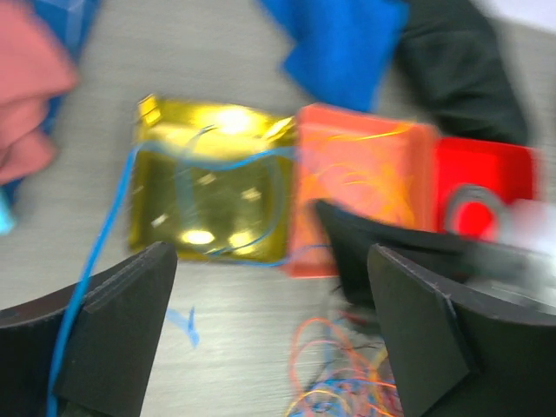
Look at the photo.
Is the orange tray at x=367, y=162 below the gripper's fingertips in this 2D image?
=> no
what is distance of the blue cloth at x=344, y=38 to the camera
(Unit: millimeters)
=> 425 millimetres
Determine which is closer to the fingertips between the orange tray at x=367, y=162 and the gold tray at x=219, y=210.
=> the gold tray
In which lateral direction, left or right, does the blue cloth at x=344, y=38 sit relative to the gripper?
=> right
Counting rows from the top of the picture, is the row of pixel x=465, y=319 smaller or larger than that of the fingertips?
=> larger
